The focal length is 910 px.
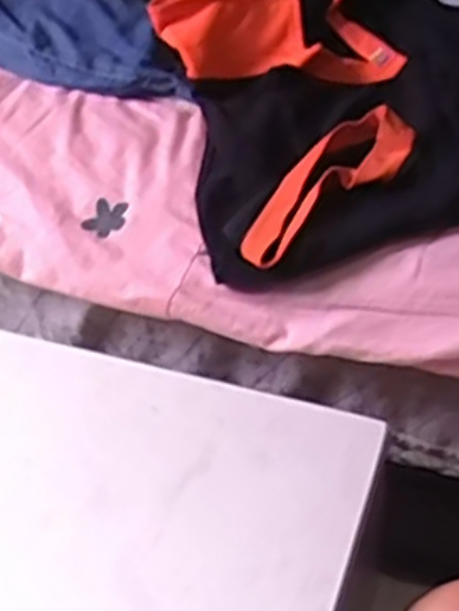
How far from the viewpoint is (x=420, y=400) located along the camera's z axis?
0.685 m

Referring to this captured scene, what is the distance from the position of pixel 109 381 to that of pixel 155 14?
278 mm

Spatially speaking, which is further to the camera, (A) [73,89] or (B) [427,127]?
(A) [73,89]

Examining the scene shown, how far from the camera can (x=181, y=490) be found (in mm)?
637

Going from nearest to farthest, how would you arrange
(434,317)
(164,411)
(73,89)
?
(434,317)
(164,411)
(73,89)

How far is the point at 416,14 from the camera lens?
0.735 m

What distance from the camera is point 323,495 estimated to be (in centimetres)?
62.3

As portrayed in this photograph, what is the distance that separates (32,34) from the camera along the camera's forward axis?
77.3 centimetres

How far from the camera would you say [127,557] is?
0.602 metres

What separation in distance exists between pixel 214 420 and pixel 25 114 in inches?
11.13

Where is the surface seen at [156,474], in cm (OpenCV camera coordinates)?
(-5.2, 12.1, 64.7)

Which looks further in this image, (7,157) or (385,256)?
(7,157)

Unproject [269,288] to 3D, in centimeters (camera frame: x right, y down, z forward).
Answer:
(2.8, -1.1, 63.2)

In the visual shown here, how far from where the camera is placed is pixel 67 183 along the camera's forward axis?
27.85 inches

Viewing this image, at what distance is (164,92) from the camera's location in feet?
2.450

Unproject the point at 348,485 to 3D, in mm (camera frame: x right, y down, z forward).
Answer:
(83, 126, 624)

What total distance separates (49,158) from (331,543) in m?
0.357

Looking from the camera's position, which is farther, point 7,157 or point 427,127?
point 7,157

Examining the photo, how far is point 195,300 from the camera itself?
0.658 m

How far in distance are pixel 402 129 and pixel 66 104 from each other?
0.889 ft

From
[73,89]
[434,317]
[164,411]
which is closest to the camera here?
[434,317]

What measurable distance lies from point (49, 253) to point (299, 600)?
31.0 centimetres

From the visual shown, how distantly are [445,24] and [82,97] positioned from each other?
293mm
